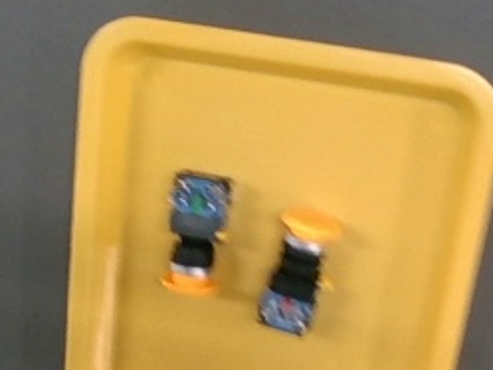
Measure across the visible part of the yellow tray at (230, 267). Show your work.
True size ≈ 26.9 cm
Edges: (71, 235), (467, 316)
Size in pixels = √((467 − 71)² + (316 − 235)²) = 404 px
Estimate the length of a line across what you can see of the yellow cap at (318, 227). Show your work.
True size ≈ 3.9 cm
Edges: (281, 218), (340, 233)
Size in pixels = √((340 − 281)² + (233 − 218)²) = 61 px
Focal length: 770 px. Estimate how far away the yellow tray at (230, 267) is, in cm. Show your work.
Depth = focal length × true size ÷ size in pixels = 770 × 26.9 ÷ 404 = 51.3 cm
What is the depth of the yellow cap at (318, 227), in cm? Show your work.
Depth = focal length × true size ÷ size in pixels = 770 × 3.9 ÷ 61 = 49.2 cm
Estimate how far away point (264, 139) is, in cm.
50.8
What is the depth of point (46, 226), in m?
0.549
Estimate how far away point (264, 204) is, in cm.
52.1
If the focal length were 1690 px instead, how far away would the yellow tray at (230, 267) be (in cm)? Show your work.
Depth = focal length × true size ÷ size in pixels = 1690 × 26.9 ÷ 404 = 112.5 cm
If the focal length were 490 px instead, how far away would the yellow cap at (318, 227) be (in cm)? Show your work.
Depth = focal length × true size ÷ size in pixels = 490 × 3.9 ÷ 61 = 31.3 cm
